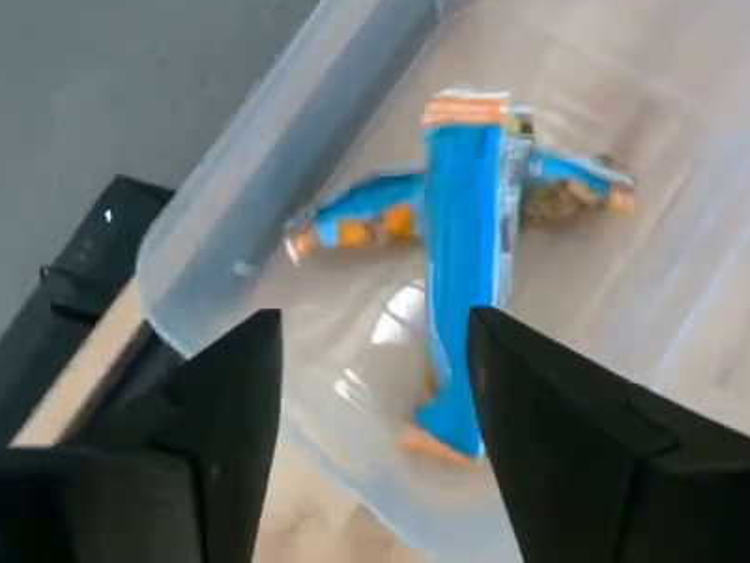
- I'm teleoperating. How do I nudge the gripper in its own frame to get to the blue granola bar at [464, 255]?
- The TCP reaches the blue granola bar at [464, 255] after a tool-frame translation of 3.8 centimeters to the right, 2.4 centimeters down and 9.9 centimeters forward.
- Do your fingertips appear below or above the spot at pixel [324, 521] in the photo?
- In the photo, the fingertips are above the spot at pixel [324, 521].
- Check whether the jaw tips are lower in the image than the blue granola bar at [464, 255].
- Yes.
